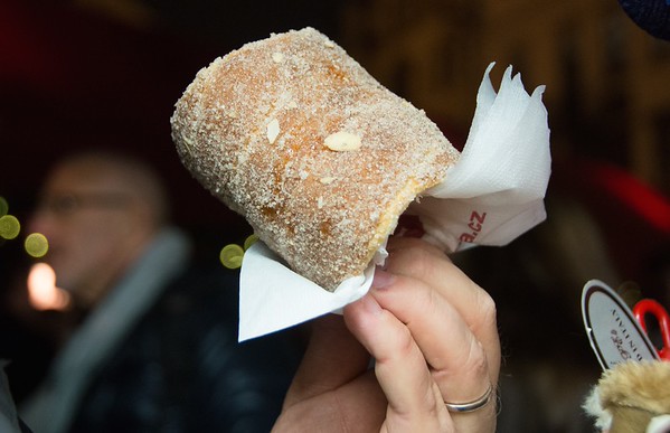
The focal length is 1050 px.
Give an estimate of the overall length of the silver ring on finger. Reply in plain English.
Somewhere around 2.0 cm.
Where along the depth axis is the silver ring on finger, counting from the camera? Reply in plain English.
Roughly 44.3 cm.
